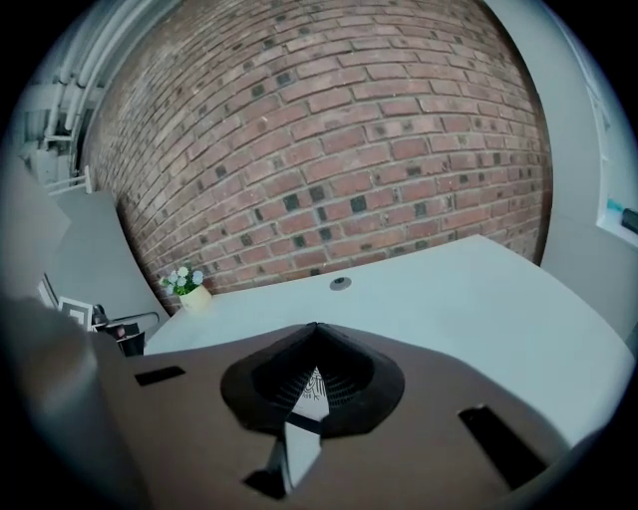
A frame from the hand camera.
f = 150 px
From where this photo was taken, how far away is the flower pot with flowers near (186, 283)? I'd say 43.2 centimeters.
